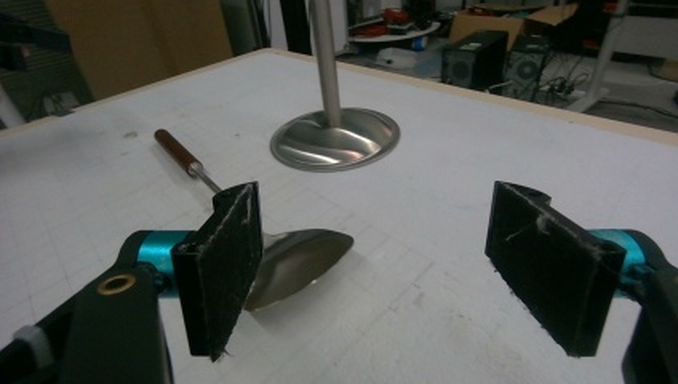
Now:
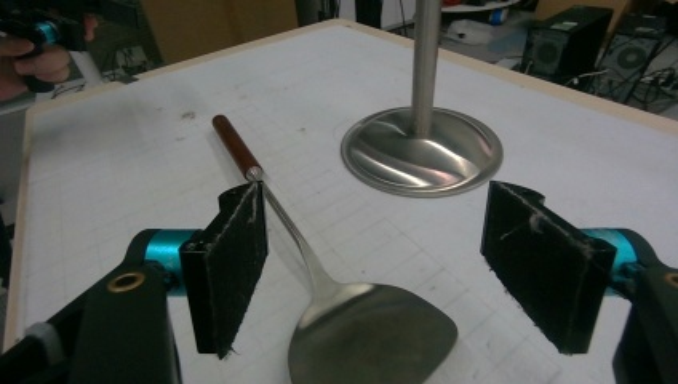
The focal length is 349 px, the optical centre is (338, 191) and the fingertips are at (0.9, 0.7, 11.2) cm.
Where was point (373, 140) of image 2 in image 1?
[295, 134]
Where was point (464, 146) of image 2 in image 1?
[368, 130]
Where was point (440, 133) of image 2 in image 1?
[349, 122]
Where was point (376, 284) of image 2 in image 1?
[299, 230]
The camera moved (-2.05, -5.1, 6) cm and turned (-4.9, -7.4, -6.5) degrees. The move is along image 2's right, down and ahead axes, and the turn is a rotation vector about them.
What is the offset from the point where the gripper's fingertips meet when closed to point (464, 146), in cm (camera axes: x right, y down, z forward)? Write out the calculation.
Match in image 1: (368, 130)
Lens distortion: small
With the camera's turn undone = (368, 130) rotated by (4.9, 7.4, 6.5) degrees = (424, 104)
Disparity in y = 104 - 146 = -42 px
Pixels from centre = 104 - 191 = -87 px
Depth = (focal length × move down - pixels from centre × move ahead) / disparity = (349 × (-5.1) - (-87) × 6) / (-42) = (-1779.9 - (-522)) / (-42) = -1257.9 / (-42) = 30.0 cm
Right of the camera = (x - centre x) × depth / focal length = (464 - 338) × 30.0 / 349 = 10.8 cm
Down from the camera = (y - centre y) × depth / focal length = (146 - 191) × 30.0 / 349 = -3.9 cm
From the fingertips = (right, down, depth) - fingertips = (10.8, -3.9, 30.0) - (0.9, 0.7, 11.2) = (9.9, -4.6, 18.8) cm
Between the fingers? no
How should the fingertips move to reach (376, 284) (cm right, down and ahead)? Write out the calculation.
Match in image 1: (299, 230)
Lens distortion: small
With the camera's turn undone = (299, 230) rotated by (4.9, 7.4, 6.5) degrees = (342, 198)
Disparity in y = 198 - 284 = -86 px
Pixels from centre = 198 - 191 = 7 px
Depth = (focal length × move down - pixels from centre × move ahead) / disparity = (349 × (-5.1) - 7 × 6) / (-86) = (-1779.9 - 42) / (-86) = -1821.9 / (-86) = 21.2 cm
Right of the camera = (x - centre x) × depth / focal length = (376 - 338) × 21.2 / 349 = 2.3 cm
Down from the camera = (y - centre y) × depth / focal length = (284 - 191) × 21.2 / 349 = 5.6 cm
From the fingertips = (right, down, depth) - fingertips = (2.3, 5.6, 21.2) - (0.9, 0.7, 11.2) = (1.4, 4.9, 10.0) cm
Between the fingers? no
